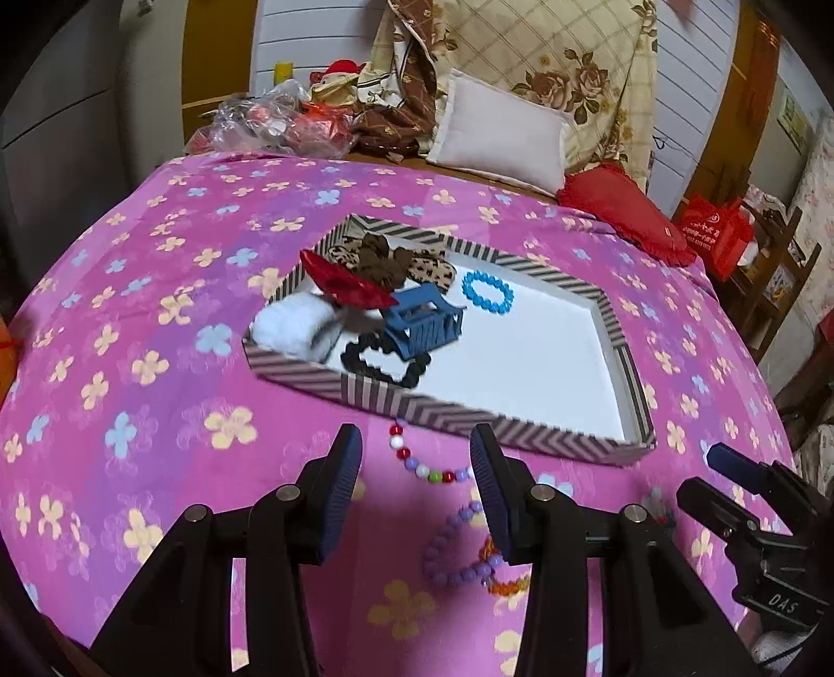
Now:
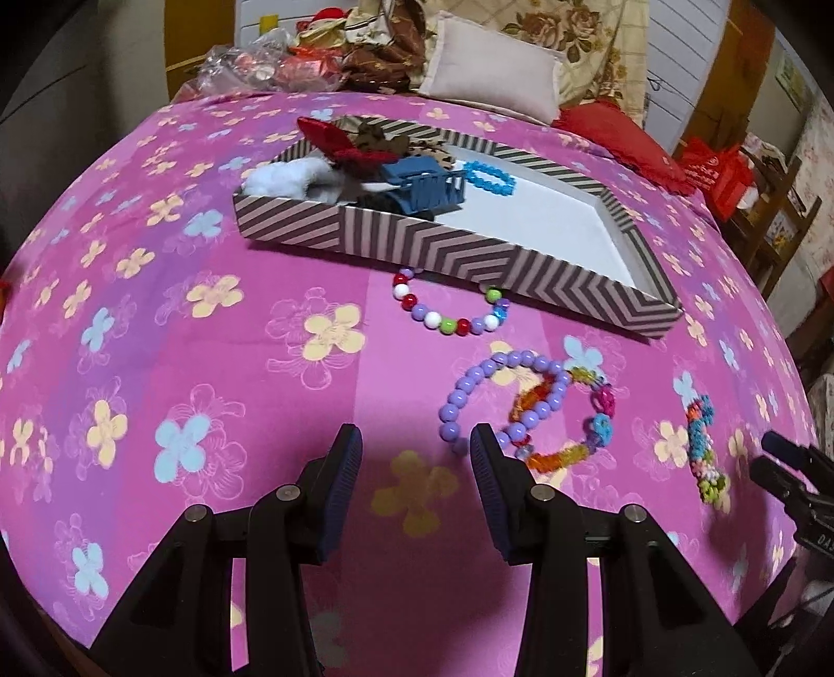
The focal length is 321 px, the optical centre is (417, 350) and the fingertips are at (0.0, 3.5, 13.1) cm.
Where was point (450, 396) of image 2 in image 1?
[433, 540]
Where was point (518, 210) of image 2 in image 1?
[513, 333]
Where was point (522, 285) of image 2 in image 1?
[504, 437]
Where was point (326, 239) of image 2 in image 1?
[329, 392]
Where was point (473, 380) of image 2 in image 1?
[452, 527]
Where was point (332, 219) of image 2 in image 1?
[335, 381]
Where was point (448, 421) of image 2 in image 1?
[429, 560]
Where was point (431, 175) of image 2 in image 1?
[430, 318]
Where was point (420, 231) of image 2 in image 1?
[415, 401]
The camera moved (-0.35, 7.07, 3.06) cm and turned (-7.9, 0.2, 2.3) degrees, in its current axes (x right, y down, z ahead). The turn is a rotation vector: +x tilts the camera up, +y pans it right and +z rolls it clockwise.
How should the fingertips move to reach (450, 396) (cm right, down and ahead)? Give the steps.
In image 1: (433, 540)
Lens distortion: too large to triangulate
Estimated depth ≈ 16.2 cm
Right of the camera = (x - centre x) × depth / focal length = (450 - 417) × 16.2 / 321 = 1.7 cm
Down from the camera = (y - centre y) × depth / focal length = (396 - 350) × 16.2 / 321 = 2.3 cm
From the fingertips = (right, down, depth) - fingertips = (1.7, 2.3, 16.2) - (0.0, 3.5, 13.1) = (1.7, -1.2, 3.1) cm
Between the fingers? no
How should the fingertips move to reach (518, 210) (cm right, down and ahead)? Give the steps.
In image 1: (513, 333)
Lens distortion: too large to triangulate
Estimated depth ≈ 27.9 cm
Right of the camera ≈ 9.7 cm
Down from the camera ≈ -13.5 cm
From the fingertips = (right, down, depth) - fingertips = (9.7, -13.5, 27.9) - (0.0, 3.5, 13.1) = (9.7, -17.0, 14.8) cm
Between the fingers? no
